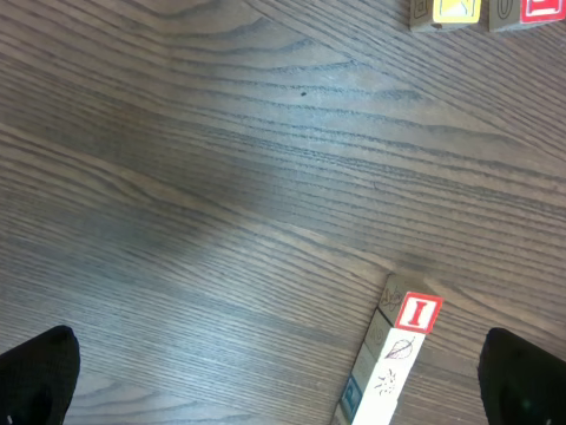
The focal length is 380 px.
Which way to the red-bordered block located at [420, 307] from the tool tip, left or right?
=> right
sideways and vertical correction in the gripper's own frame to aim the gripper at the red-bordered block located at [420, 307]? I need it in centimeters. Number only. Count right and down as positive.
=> 10.6, 11.0
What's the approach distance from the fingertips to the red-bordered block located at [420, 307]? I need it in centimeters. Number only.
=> 14.7
